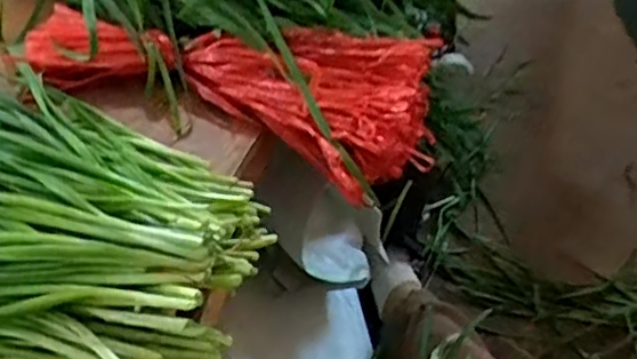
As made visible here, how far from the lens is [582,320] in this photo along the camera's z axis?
2.804 ft

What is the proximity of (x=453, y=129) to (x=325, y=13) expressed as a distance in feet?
1.671

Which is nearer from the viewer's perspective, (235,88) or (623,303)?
(235,88)

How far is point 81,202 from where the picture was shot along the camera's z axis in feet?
1.251

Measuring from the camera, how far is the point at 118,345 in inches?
15.01

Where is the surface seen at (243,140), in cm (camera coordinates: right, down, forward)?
(-5.5, -2.9, 51.6)

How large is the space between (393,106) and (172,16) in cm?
20.5

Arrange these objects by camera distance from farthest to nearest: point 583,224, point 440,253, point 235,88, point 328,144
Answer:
point 583,224 → point 440,253 → point 235,88 → point 328,144

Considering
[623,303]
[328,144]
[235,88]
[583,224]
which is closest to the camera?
[328,144]

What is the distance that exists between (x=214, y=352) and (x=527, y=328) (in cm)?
58.7

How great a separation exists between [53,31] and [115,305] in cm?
30.2

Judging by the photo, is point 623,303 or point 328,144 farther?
point 623,303

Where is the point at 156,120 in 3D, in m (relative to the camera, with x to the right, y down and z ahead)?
(-0.125, -0.045, 0.543)

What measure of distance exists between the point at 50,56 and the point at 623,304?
696mm

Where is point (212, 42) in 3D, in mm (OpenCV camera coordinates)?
(-80, -104, 534)

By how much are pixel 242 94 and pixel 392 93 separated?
11.6 cm

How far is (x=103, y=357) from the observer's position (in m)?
0.368

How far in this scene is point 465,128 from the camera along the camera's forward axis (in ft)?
3.251

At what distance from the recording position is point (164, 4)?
1.869ft

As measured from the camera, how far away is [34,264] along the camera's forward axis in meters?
0.390

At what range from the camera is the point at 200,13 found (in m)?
0.555

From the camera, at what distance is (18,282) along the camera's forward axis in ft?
1.284

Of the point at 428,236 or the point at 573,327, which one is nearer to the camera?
the point at 573,327
